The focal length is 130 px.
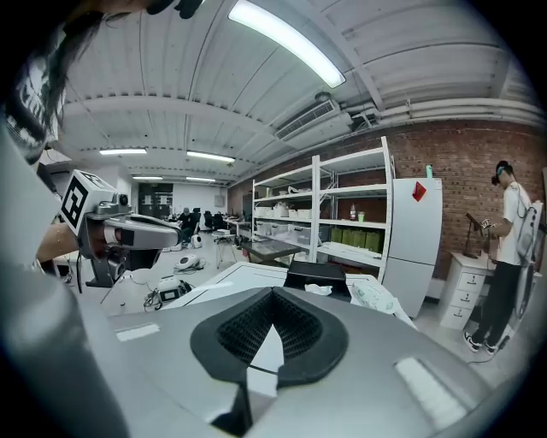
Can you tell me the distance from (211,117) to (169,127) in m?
1.158

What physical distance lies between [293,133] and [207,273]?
119.66 inches

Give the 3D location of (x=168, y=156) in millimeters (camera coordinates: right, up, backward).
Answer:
(-3242, 1936, -3090)

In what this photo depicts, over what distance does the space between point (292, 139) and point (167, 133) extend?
9.166 ft

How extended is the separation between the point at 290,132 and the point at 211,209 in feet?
15.451

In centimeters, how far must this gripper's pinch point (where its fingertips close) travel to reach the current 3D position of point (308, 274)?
47.2

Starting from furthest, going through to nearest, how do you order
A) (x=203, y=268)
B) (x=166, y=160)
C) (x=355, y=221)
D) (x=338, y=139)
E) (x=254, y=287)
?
(x=166, y=160)
(x=203, y=268)
(x=338, y=139)
(x=355, y=221)
(x=254, y=287)

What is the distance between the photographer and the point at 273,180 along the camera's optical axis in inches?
114.69

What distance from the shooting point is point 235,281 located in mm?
568

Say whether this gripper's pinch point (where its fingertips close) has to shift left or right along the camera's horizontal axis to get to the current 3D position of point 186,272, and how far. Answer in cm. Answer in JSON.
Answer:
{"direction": "left", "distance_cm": 160.5}

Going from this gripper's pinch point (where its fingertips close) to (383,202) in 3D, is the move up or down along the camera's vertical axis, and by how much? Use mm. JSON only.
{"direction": "up", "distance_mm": 302}

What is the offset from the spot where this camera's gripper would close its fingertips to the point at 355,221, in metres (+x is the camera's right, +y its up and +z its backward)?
(1.063, 0.024, -1.413)

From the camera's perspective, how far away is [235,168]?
490.4 centimetres

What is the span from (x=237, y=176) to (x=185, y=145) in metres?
2.913

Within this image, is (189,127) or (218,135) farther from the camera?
(218,135)

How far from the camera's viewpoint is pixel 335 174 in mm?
2204

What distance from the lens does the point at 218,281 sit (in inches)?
21.72

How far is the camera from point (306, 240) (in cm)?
203.5

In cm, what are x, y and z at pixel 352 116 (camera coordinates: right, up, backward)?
(119.5, 155.6, -147.7)

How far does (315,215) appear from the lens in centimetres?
189.2

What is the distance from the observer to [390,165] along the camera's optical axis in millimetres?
1051

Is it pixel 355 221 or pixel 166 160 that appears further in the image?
pixel 166 160

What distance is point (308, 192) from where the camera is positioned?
2019 mm

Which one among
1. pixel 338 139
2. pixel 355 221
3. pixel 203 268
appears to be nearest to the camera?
pixel 355 221

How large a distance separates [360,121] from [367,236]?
1.899 m

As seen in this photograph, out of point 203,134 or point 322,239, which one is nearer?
point 322,239

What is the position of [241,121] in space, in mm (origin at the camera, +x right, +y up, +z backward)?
(-597, 1794, -1996)
